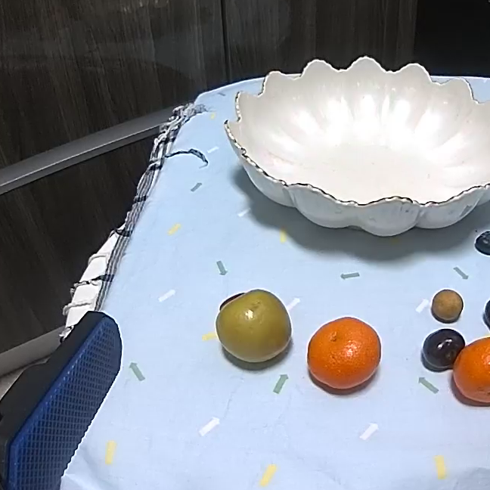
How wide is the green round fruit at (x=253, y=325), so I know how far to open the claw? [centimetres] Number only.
5
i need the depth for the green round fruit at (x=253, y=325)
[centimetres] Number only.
28
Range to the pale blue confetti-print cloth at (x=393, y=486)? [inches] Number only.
9
